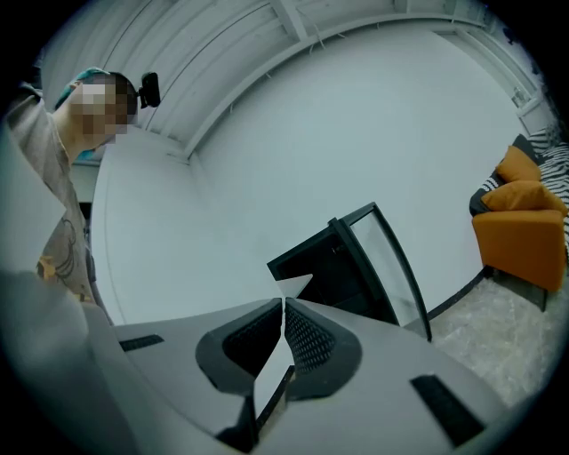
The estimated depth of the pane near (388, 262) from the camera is 67.2 cm.
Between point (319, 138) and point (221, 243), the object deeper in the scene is point (221, 243).
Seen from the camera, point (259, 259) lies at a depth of 106.9 cm.
